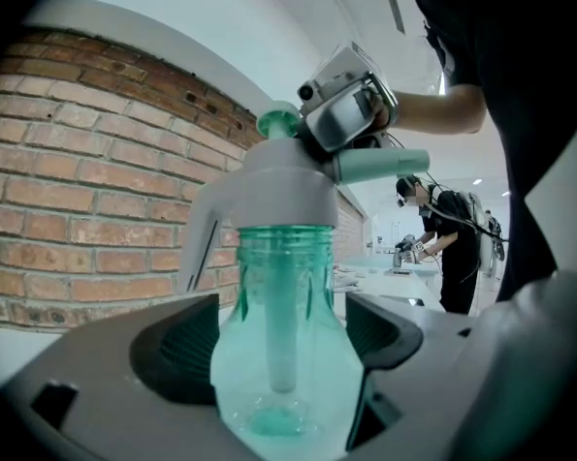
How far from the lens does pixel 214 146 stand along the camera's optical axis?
0.38 meters

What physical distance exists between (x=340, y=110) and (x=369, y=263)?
1.31 meters

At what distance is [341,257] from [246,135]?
4.428ft

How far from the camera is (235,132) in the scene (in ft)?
1.44

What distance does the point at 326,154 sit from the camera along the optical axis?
0.08 meters

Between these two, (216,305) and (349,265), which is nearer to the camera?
(216,305)

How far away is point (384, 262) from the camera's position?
3.803 ft

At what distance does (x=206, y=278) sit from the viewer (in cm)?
36.2

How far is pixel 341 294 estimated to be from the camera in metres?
0.50

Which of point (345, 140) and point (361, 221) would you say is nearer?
point (345, 140)

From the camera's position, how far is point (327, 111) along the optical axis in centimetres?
6.4

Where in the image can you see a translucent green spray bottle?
(280,365)

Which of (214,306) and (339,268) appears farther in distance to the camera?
(339,268)

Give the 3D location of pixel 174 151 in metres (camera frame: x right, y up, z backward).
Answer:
(-0.291, 0.200, -0.288)

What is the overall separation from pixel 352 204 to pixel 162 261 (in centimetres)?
203.7

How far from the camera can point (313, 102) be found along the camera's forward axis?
0.433 ft

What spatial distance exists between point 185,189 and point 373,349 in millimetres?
437

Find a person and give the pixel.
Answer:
(453,239)

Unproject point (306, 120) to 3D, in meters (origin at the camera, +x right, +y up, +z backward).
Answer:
(0.010, 0.056, -0.064)
